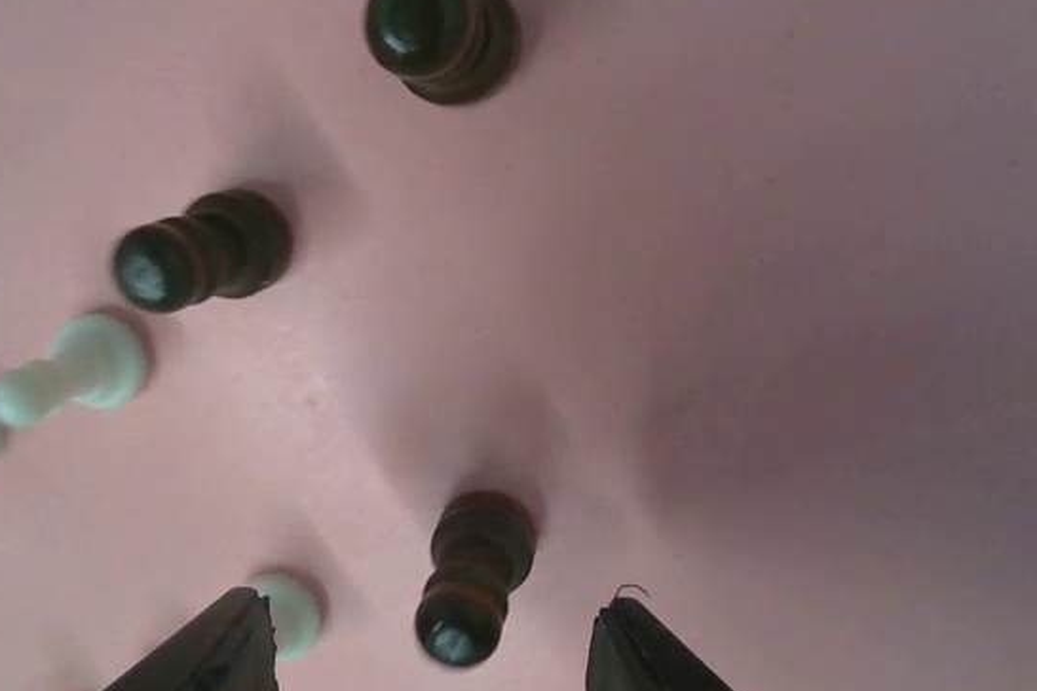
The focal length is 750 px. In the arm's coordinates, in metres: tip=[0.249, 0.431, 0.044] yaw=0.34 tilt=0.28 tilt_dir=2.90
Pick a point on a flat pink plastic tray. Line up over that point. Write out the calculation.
Flat pink plastic tray: at (772, 202)
Spot straight below the gripper: (438, 634)
Error right in the image ≈ 0.037 m
Error up in the image ≈ 0.054 m
Image right, in the arm's axes = (cos(yaw), sin(yaw)) = (cos(0.34), sin(0.34)) = (0.943, 0.333)
Image up, in the arm's axes = (-sin(yaw), cos(yaw)) = (-0.333, 0.943)
Move = error right · image right + error up · image up = 0.037 · (0.943, 0.333) + 0.054 · (-0.333, 0.943) = (0.017, 0.063) m
Target = tip + move = (0.249, 0.431) + (0.017, 0.063) = (0.266, 0.494) m
Length of the move = √(0.017² + 0.063²) = 0.065 m
Lined up before moving (within 0.02 m)? 0.065 ≥ 0.02, so no
